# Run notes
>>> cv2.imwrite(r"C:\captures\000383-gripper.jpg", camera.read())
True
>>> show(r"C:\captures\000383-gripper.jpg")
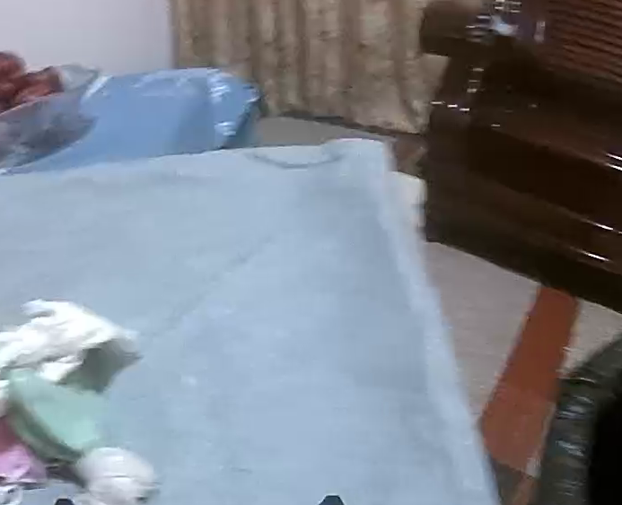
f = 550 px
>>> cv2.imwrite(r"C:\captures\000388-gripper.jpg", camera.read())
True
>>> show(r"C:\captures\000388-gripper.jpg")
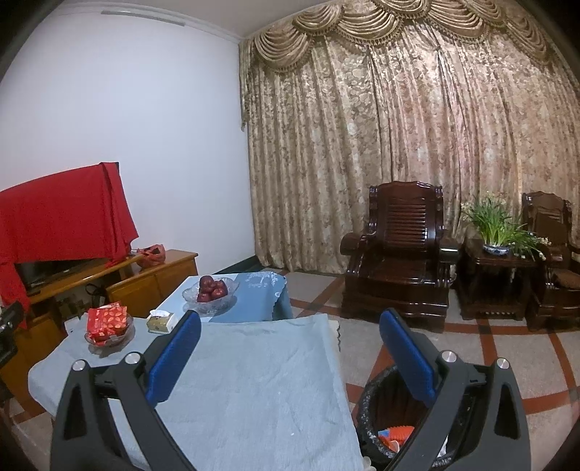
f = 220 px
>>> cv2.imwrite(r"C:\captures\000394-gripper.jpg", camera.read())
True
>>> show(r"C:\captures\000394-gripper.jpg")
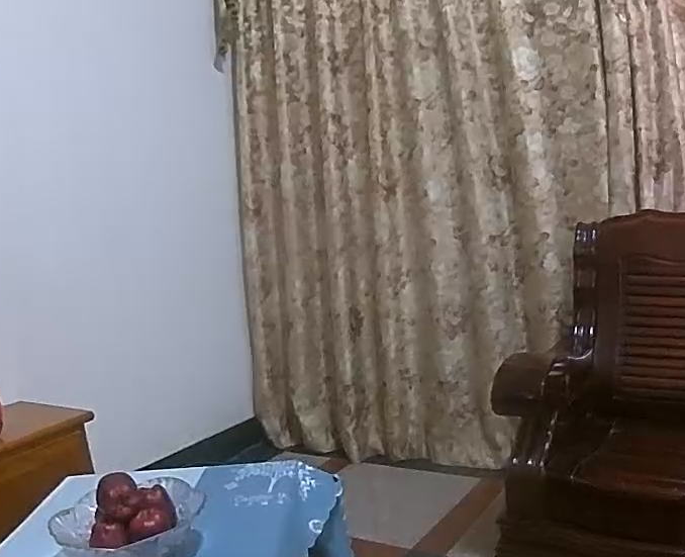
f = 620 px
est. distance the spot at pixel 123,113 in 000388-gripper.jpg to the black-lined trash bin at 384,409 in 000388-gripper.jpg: 101.6 in
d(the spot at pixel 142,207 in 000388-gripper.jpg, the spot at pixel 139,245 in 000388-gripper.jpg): 13.6 in
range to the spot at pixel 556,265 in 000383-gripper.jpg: 53.7 in
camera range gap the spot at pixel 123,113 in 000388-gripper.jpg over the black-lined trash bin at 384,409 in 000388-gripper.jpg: 33.6 in
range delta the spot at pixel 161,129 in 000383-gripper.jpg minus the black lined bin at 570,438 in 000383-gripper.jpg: 20.8 in
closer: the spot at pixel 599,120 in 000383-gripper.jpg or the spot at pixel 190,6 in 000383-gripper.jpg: the spot at pixel 599,120 in 000383-gripper.jpg
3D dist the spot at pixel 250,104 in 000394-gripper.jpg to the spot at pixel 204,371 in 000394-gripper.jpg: 50.8 in
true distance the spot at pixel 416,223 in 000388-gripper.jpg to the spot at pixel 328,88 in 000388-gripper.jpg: 68.5 in
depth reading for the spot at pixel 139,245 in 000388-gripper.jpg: 65.9 in
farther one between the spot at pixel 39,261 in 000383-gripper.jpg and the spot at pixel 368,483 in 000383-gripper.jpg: the spot at pixel 39,261 in 000383-gripper.jpg
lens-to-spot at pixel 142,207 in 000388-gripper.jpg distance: 65.9 in
